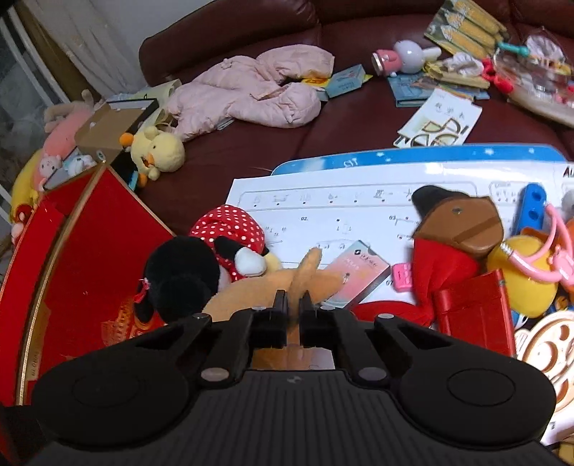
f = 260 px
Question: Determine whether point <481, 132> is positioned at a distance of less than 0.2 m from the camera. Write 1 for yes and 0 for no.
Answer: 0

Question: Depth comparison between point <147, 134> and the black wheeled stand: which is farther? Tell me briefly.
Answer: I can't tell, because I don't see any black wheeled stand.

